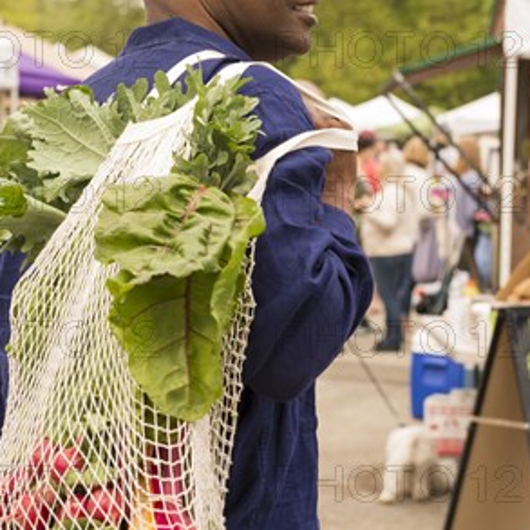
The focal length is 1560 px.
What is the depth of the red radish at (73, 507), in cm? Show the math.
Edges: (76, 493), (76, 520)
Actual span ≈ 3.3 cm
Apparent span = 520 - 493 = 27 px
Distance = focal length · actual span / apparent span = 1560 · 3.3 / 27 = 190.7 cm
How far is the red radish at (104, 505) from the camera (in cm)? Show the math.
Edges: (103, 486), (103, 522)
Actual span ≈ 4.5 cm
Apparent span = 522 - 486 = 36 px
Distance = focal length · actual span / apparent span = 1560 · 4.5 / 36 = 195.0 cm
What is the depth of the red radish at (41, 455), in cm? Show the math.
Edges: (49, 440), (36, 472)
Actual span ≈ 4.5 cm
Apparent span = √((49 - 36)² + (472 - 440)²) = 35 px
Distance = focal length · actual span / apparent span = 1560 · 4.5 / 35 = 200.6 cm
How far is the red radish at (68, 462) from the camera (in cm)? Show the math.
Edges: (52, 462), (84, 462)
Actual span ≈ 4.1 cm
Apparent span = 84 - 52 = 32 px
Distance = focal length · actual span / apparent span = 1560 · 4.1 / 32 = 199.9 cm
